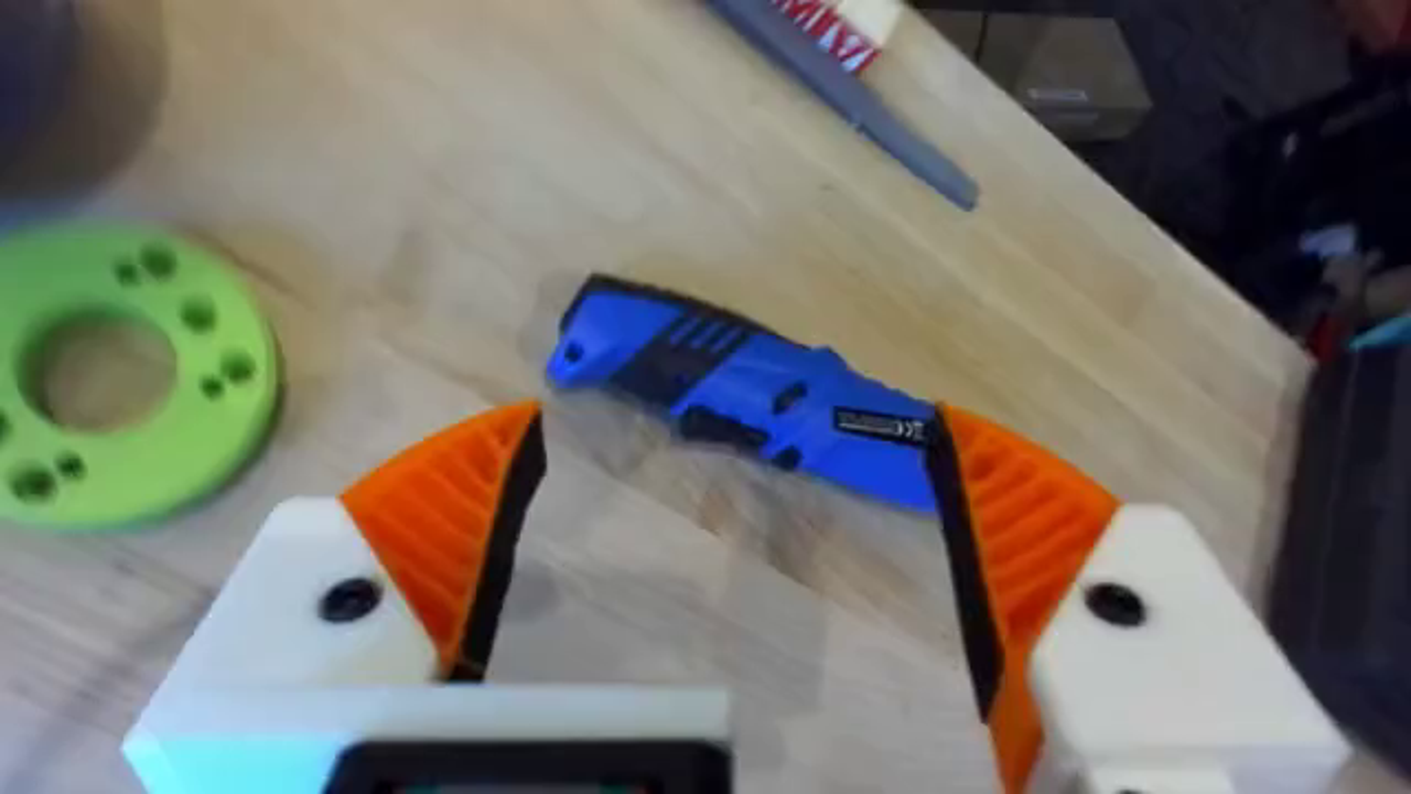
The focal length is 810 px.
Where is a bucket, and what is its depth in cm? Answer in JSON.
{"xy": [27, 67], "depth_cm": 21.9}
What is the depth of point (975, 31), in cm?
170.3
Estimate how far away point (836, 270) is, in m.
0.384
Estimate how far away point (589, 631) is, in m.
0.295
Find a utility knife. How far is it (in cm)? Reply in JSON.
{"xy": [739, 402], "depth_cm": 29.8}
